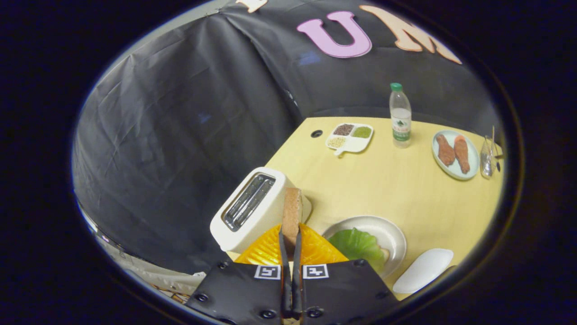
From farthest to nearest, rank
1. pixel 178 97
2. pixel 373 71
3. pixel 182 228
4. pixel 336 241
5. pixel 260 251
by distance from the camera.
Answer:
pixel 182 228, pixel 178 97, pixel 373 71, pixel 336 241, pixel 260 251

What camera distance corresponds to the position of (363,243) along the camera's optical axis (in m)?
0.234

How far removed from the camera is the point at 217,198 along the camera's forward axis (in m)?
0.735

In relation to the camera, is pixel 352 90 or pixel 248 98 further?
pixel 248 98

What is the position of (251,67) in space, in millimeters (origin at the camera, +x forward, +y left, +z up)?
(590, 217, 614)

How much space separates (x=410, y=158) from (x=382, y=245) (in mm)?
286

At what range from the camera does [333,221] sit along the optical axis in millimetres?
323

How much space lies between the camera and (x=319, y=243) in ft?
0.324

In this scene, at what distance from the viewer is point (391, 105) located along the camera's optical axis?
28.3 centimetres

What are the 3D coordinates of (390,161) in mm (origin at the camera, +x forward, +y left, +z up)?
(355, -280, 21)

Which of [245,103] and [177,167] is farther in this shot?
[245,103]

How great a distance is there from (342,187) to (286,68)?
0.695 meters

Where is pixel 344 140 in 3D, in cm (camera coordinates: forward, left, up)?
(47.9, -18.0, 11.1)

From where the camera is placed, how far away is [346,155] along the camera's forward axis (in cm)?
45.0

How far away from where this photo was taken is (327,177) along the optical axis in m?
0.427

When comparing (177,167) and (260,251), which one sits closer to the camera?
(260,251)

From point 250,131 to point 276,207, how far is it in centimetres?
62.3

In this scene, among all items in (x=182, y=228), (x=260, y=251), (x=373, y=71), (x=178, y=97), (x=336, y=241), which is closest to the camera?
(x=260, y=251)

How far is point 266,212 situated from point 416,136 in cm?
51.7

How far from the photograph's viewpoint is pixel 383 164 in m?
0.361

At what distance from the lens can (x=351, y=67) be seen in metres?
0.431

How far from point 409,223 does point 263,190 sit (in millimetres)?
327

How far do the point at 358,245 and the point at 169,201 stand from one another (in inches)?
33.46
